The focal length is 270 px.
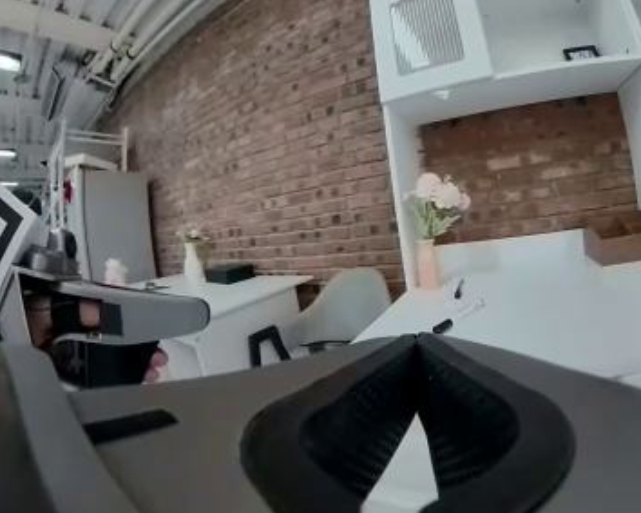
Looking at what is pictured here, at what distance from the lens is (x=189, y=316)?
204 mm

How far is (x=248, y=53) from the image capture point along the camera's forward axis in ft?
4.506

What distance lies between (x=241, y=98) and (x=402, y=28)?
112.8 centimetres

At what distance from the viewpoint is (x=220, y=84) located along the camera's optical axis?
1.552 m

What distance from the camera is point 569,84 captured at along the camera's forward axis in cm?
42.3

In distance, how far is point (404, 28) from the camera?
55.9 cm

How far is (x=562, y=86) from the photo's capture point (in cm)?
44.1

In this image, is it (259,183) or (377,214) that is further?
(259,183)

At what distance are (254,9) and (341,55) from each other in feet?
2.782

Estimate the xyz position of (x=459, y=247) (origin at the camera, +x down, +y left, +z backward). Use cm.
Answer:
(-1.7, -44.0, -80.8)

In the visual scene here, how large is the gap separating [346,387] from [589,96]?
1.077m

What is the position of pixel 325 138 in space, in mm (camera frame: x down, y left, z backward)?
(-506, 0, -1143)

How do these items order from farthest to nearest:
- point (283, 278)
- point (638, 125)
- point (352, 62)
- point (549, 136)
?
1. point (283, 278)
2. point (352, 62)
3. point (549, 136)
4. point (638, 125)

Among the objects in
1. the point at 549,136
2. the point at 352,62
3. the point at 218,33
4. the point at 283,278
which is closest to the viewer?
the point at 549,136

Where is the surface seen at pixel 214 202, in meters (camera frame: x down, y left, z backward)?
(-0.304, 0.646, -1.684)

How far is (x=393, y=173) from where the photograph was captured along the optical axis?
0.662 metres

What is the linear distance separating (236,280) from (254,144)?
2.250ft

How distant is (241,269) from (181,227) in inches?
33.55

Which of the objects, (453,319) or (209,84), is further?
(209,84)

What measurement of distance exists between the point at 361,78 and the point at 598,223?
1045 mm

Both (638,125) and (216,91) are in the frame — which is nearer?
(638,125)

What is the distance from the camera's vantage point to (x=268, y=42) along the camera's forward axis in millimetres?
1274

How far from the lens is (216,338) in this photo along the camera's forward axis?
35.98 inches
